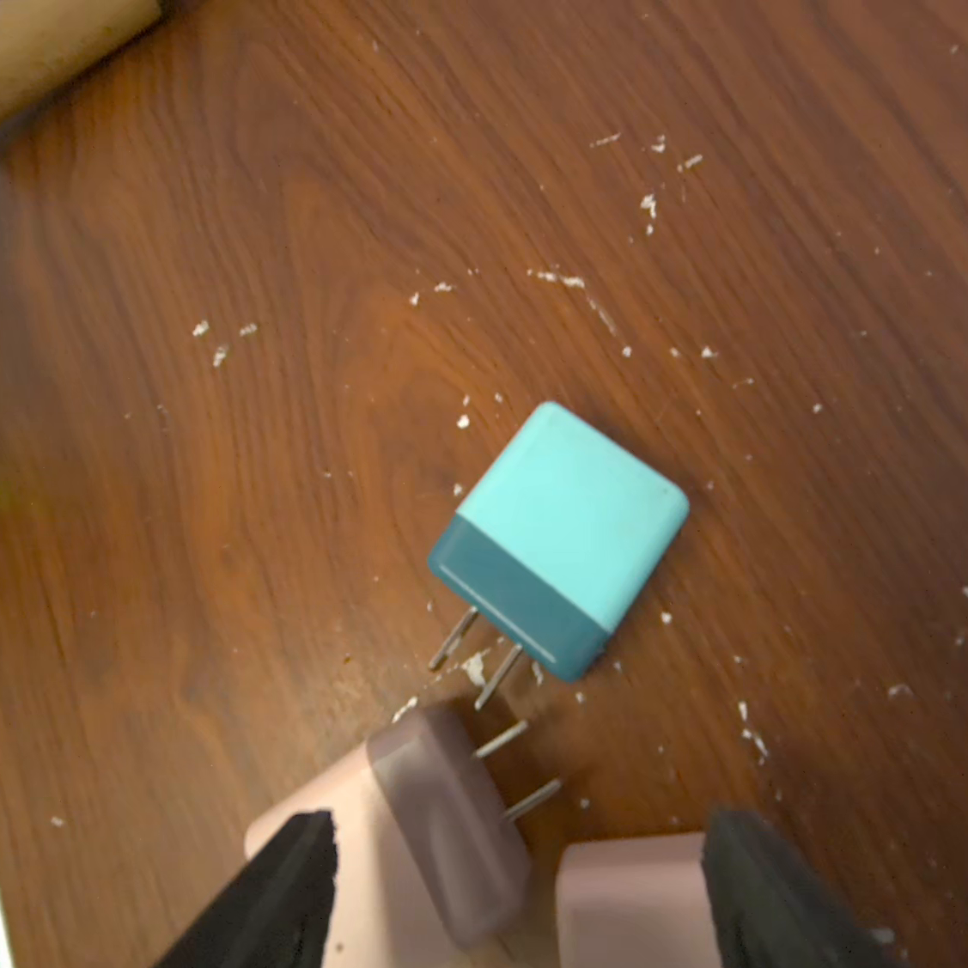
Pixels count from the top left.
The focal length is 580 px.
<question>Robot, how far are your fingertips from the teal-blue plug at <564, 527>? Tell me briefly.</question>
<answer>Distance is 5.7 centimeters.</answer>
